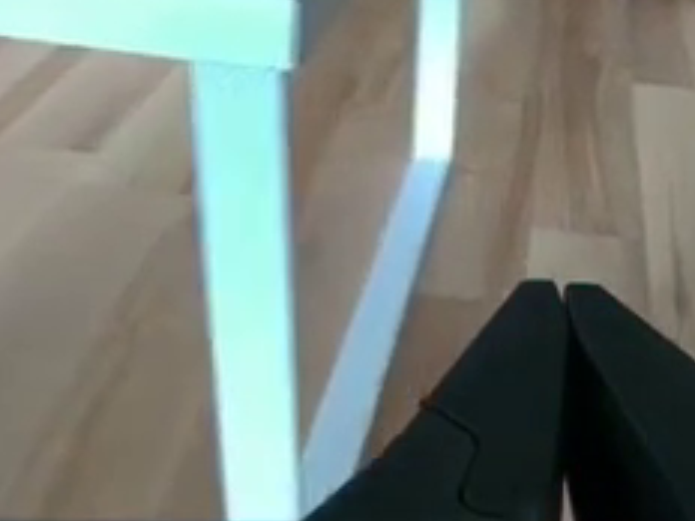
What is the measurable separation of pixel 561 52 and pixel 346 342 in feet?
0.87

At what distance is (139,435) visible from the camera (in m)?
0.29

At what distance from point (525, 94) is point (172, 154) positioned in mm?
173

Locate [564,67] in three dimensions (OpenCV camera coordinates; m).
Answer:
(0.114, -0.102, 0.495)

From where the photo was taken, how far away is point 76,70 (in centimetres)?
48.2

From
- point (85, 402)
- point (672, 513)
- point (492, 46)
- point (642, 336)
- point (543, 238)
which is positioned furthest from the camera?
point (492, 46)

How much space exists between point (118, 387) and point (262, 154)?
0.524 ft

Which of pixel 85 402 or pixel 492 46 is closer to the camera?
pixel 85 402

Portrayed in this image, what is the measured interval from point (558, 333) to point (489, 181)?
318 millimetres

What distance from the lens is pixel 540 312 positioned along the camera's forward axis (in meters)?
0.10

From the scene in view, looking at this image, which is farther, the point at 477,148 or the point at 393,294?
the point at 477,148

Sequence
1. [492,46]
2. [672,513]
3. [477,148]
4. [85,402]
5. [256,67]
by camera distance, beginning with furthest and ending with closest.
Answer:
[492,46]
[477,148]
[85,402]
[256,67]
[672,513]

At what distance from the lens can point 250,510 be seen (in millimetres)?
208

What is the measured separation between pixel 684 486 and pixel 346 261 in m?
0.29

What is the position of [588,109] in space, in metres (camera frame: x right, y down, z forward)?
(0.117, -0.073, 0.456)

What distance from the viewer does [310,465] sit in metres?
0.28

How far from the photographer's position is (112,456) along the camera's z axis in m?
0.28

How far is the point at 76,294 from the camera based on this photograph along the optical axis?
1.118ft

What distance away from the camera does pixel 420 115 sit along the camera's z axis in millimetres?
393

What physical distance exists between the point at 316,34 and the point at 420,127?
244 millimetres

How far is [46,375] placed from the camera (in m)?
0.31

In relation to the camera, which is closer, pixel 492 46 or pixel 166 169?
pixel 166 169

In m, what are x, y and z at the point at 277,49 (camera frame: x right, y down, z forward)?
(-0.010, -0.033, 0.150)
